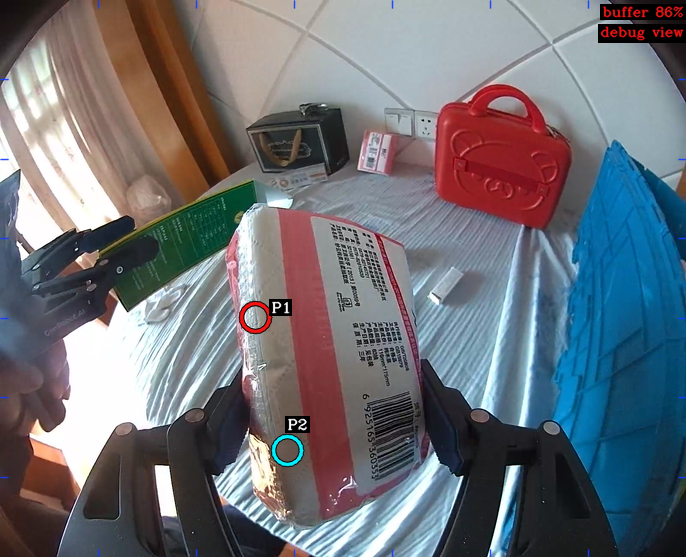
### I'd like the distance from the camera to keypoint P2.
7.1 centimeters

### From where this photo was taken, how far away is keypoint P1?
8.0 centimeters

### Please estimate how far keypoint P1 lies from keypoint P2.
4.3 centimeters

